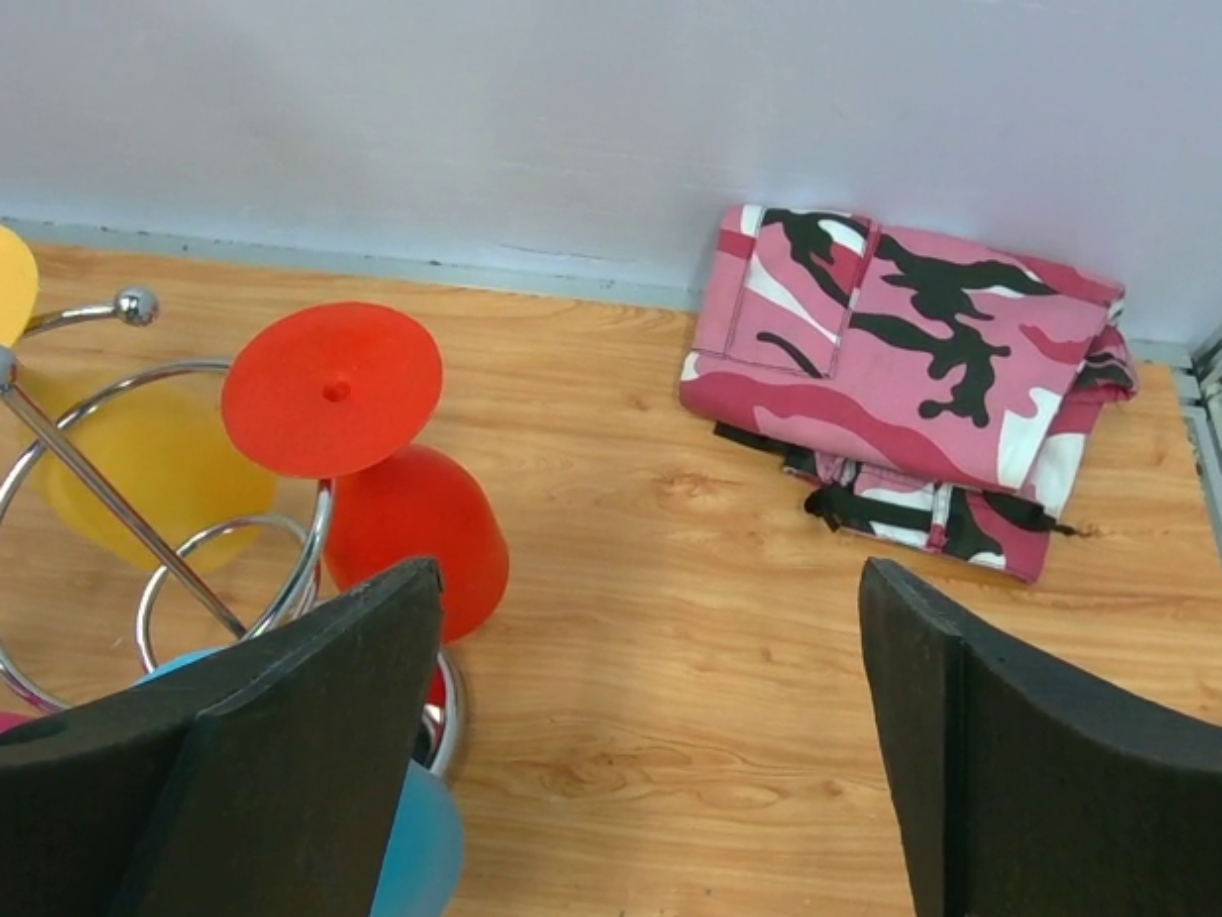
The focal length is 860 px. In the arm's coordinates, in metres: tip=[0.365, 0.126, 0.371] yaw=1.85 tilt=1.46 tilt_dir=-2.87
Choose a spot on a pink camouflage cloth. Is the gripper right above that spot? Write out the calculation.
Pink camouflage cloth: at (908, 357)
Spot straight below the gripper: (632, 885)
Offset right in the image ≈ 0.161 m
Offset up in the image ≈ 0.291 m
Image right, in the arm's axes = (cos(yaw), sin(yaw)) = (cos(1.85), sin(1.85)) = (-0.276, 0.961)
Image up, in the arm's axes = (-sin(yaw), cos(yaw)) = (-0.961, -0.276)
Move = offset right × image right + offset up × image up = 0.161 × (-0.276, 0.961) + 0.291 × (-0.961, -0.276) = (-0.324, 0.074) m
New position = tip + move = (0.365, 0.126) + (-0.324, 0.074) = (0.041, 0.200) m
Distance to move = √((-0.324)² + 0.074²) = 0.332 m
Lined up (within 0.02 m)? 0.332 ≥ 0.02, so no
